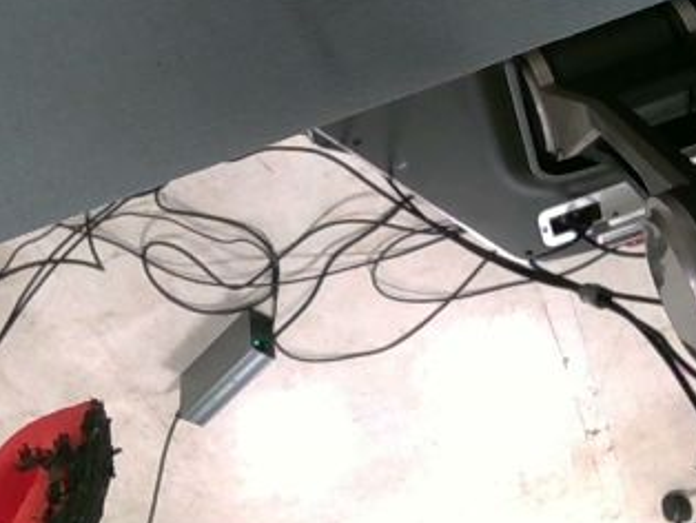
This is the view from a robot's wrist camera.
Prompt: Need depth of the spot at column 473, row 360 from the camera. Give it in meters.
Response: 1.59

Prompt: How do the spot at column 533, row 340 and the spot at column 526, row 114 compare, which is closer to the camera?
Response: spot at column 526, row 114

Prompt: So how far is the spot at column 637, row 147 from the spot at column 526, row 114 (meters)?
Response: 0.24

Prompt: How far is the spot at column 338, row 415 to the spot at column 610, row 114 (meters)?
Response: 1.04

